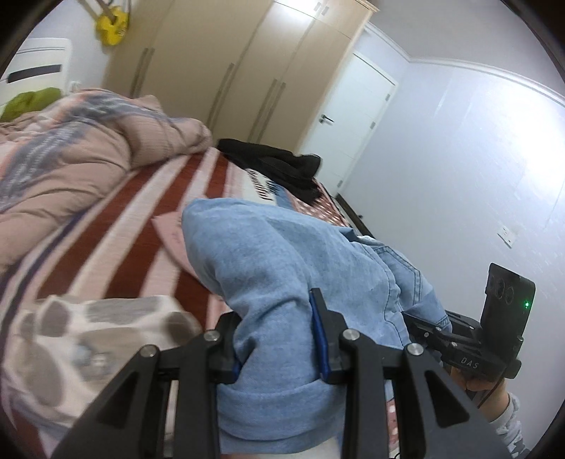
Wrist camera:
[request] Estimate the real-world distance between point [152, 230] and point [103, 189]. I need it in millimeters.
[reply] approx. 228 millimeters
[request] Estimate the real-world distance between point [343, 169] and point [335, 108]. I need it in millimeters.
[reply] approx. 887 millimeters
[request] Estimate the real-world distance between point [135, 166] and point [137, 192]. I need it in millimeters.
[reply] approx. 166 millimeters
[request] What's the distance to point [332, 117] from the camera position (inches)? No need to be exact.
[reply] approx. 93 inches
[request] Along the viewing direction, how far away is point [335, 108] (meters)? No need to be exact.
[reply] approx. 2.28 meters
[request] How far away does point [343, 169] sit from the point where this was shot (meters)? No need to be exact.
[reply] approx. 2.86 meters
